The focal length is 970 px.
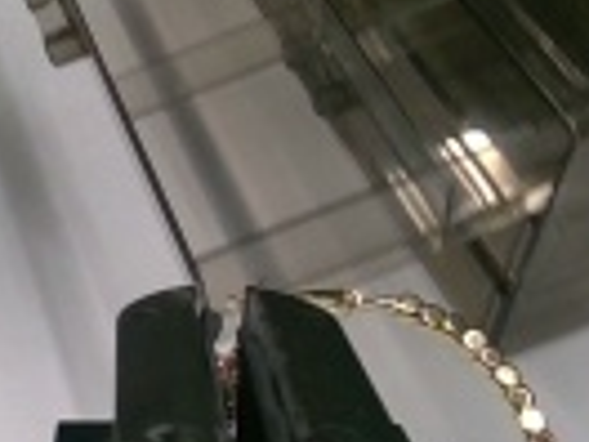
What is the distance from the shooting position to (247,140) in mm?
367

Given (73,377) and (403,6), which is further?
(73,377)

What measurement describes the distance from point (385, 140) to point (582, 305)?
77 mm

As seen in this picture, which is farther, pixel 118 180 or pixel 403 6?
pixel 118 180

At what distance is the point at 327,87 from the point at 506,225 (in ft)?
0.35

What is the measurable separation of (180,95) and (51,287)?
0.316 ft

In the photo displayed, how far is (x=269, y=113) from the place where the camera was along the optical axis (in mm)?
375

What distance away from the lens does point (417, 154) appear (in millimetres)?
303

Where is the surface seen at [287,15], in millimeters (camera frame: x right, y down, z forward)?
(-4, -75, 366)

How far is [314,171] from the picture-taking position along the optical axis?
358 mm

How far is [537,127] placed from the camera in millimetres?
239

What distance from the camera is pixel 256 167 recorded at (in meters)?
0.36

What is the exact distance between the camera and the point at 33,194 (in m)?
0.35

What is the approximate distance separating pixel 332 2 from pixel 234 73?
0.241 feet

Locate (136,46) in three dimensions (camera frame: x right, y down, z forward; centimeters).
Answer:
(-6.6, -7.1, 39.9)

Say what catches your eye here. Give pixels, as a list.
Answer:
- gold chain (510, 390)

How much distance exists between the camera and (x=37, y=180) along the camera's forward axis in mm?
357
